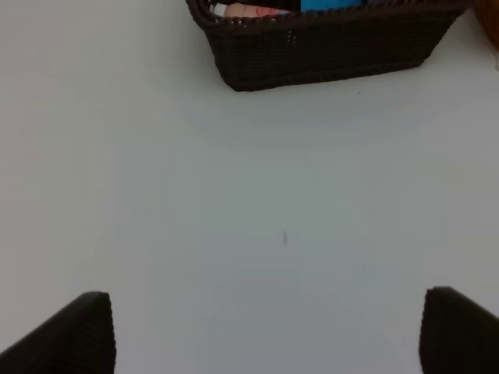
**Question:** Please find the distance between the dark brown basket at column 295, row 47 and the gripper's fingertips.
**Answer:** Approximately 27.2 centimeters.

